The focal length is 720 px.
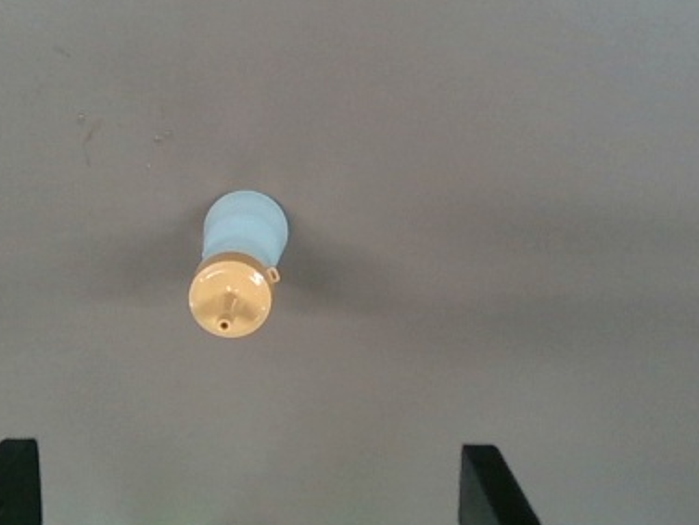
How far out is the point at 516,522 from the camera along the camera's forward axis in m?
0.123

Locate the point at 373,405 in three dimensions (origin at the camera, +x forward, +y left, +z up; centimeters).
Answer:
(67.5, -2.1, -13.0)

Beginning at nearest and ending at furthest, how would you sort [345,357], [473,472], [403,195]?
[473,472] < [403,195] < [345,357]

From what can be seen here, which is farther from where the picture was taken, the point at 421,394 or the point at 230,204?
the point at 421,394

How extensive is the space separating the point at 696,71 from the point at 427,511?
464 mm

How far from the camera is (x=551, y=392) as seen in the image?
2.241 feet

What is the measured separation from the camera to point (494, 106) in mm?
589

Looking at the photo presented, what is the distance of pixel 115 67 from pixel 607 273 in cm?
45.4

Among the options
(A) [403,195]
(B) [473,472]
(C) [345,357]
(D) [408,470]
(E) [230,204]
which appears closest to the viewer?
(B) [473,472]

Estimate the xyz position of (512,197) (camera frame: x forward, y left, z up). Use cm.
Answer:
(61.7, -13.8, 5.6)

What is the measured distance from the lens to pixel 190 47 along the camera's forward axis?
554mm

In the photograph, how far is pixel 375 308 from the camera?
25.30 inches

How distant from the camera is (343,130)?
587 mm

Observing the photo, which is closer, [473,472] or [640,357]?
[473,472]

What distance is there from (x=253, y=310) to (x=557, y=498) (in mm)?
416

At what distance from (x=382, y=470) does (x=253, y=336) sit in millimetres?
183

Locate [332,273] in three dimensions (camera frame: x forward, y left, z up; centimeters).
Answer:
(62.8, 1.5, -0.9)

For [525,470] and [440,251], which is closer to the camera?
[440,251]

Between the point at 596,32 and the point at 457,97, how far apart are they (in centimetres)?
12.2

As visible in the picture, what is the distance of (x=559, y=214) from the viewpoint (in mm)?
625

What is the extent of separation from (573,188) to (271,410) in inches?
13.10

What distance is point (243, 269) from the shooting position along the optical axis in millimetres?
455

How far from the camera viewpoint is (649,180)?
2.036ft
